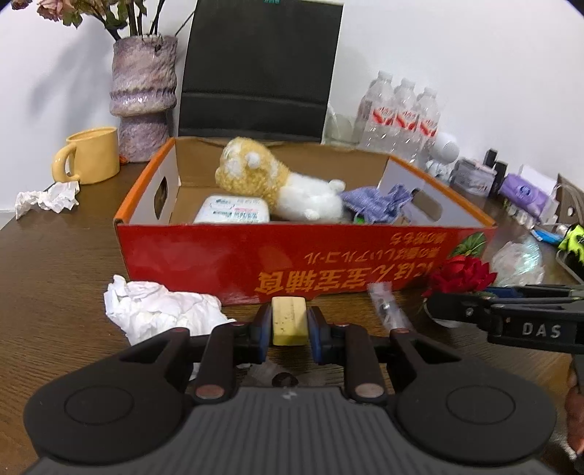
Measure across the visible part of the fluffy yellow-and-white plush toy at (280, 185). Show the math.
True size ≈ 13.2 cm
Edge pixels: (220, 157), (342, 214)
Size in the image = √((342 - 220)² + (214 - 157)²) = 135 px
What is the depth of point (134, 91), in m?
0.350
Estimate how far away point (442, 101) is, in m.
0.545
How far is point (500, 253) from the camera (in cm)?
22.8
